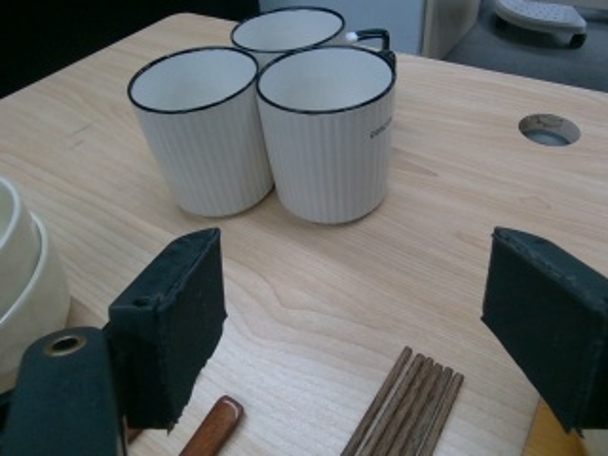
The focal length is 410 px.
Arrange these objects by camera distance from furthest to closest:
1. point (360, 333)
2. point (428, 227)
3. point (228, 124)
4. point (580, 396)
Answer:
1. point (428, 227)
2. point (228, 124)
3. point (360, 333)
4. point (580, 396)

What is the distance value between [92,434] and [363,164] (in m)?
0.228

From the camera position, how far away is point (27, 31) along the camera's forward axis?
1209 mm

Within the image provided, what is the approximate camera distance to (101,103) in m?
0.460

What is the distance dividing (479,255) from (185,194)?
0.207m

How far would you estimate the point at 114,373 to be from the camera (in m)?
0.062

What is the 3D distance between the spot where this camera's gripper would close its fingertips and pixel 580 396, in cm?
6.0

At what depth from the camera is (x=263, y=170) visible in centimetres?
30.1

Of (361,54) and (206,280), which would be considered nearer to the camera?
(206,280)

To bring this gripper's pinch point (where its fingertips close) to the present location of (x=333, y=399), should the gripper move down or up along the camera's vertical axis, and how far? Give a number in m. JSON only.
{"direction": "down", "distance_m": 0.083}

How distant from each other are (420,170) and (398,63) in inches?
7.29

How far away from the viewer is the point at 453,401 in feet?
0.669

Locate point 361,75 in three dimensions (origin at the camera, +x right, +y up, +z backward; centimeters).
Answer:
(3.9, 10.3, -27.7)

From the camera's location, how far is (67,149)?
404 millimetres

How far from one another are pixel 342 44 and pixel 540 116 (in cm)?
19.7

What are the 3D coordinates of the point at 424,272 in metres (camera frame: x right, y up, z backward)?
(0.078, -0.029, -0.262)

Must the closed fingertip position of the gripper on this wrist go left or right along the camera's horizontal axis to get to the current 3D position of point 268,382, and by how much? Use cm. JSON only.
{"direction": "left", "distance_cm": 3.2}

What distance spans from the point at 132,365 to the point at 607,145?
1.283 ft

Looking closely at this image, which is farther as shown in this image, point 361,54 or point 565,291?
point 361,54

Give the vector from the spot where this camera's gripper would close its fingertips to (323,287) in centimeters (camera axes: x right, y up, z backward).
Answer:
(0.0, -3.2, -15.1)

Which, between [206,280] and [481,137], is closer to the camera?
[206,280]

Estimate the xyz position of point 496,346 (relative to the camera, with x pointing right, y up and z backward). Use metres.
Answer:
(0.107, -0.066, -0.223)

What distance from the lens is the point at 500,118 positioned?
0.367m

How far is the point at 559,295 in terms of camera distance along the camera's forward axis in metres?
0.072

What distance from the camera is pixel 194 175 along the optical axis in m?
0.280

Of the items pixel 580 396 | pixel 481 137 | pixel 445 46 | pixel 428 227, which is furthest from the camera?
pixel 445 46

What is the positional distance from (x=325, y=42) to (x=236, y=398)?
0.782 ft
